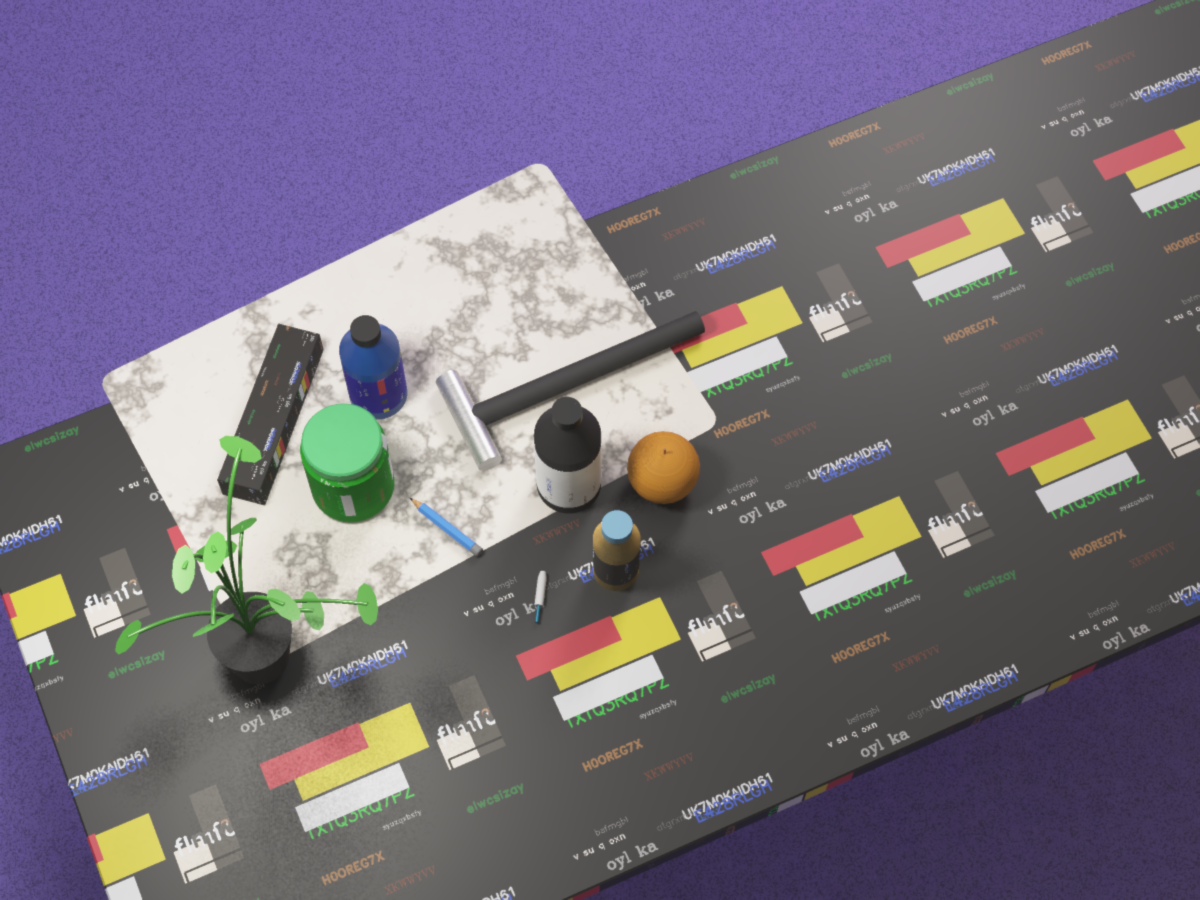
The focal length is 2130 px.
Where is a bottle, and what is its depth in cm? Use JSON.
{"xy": [616, 551], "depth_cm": 206.5}
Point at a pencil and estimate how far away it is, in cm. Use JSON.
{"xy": [448, 527], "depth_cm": 216.4}
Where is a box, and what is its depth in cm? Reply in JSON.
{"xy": [273, 411], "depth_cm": 218.8}
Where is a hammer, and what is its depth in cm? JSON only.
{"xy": [551, 384], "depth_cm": 221.8}
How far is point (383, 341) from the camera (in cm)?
212.8
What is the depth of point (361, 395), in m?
2.180
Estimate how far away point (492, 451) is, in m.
2.184
